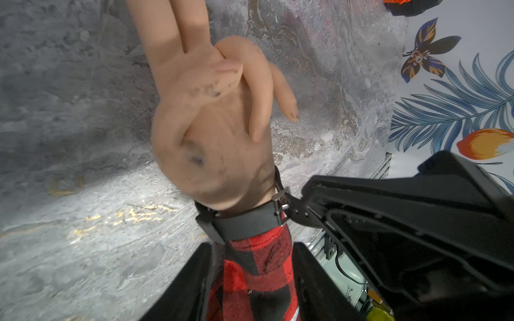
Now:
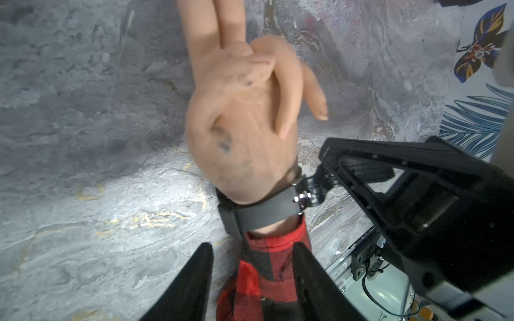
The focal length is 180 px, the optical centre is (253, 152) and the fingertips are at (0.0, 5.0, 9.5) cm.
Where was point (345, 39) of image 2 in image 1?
[318, 37]
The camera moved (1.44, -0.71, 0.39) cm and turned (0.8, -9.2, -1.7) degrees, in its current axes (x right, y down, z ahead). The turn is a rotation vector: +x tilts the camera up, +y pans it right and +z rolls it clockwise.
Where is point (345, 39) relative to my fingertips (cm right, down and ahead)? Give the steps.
In image 1: (318, 37)
Lens distortion: small
Corrected for the turn = (318, 37) rotated by (-0.8, 9.2, 1.7) degrees = (356, 34)
Parallax in x = 356 - 345 = 11 px
Pixels from centre = 356 - 253 = 103 px
Depth = (focal length * move right - pixels from centre * move ahead) / parallax = (180 * 1.44 - 103 * 0.39) / 11 = (259.2 - 40.17) / 11 = 219.03 / 11 = 19.9 cm
Right of the camera ≈ 10.2 cm
Down from the camera ≈ -11.7 cm
Offset = (right, down, depth) - fingertips = (10.2, -11.7, 19.9) - (0.0, 5.0, 9.5) = (10.2, -16.7, 10.4) cm
Between the fingers? no
